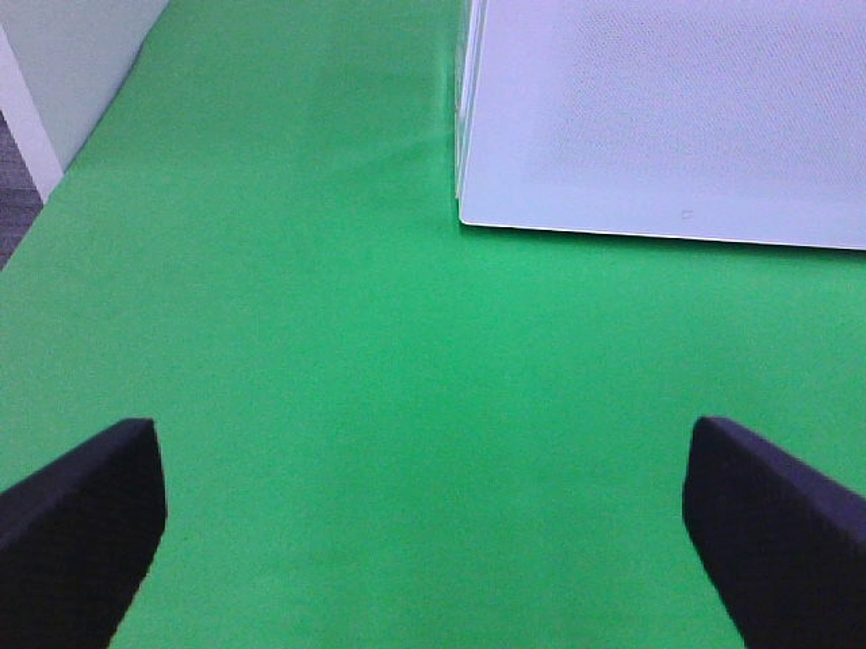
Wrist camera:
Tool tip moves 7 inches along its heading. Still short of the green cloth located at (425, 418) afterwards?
yes
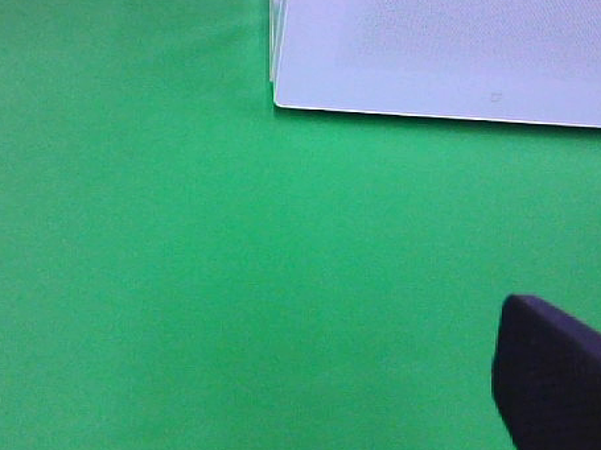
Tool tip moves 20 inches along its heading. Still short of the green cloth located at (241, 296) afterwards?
no
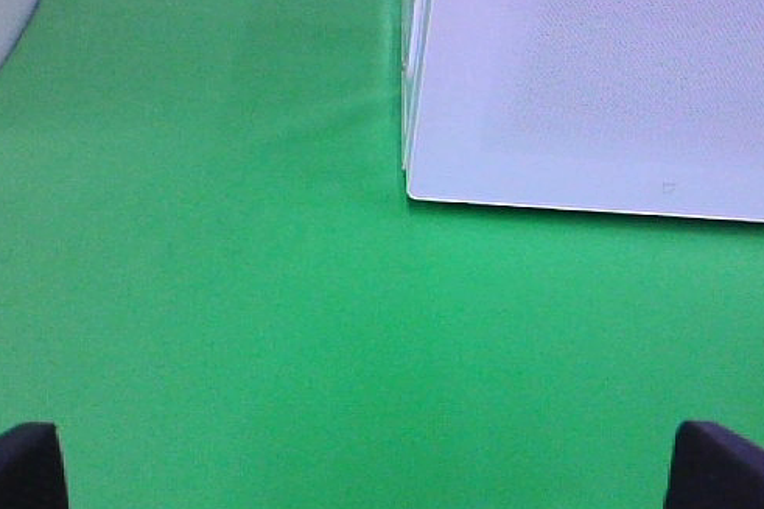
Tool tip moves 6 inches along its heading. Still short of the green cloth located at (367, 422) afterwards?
yes
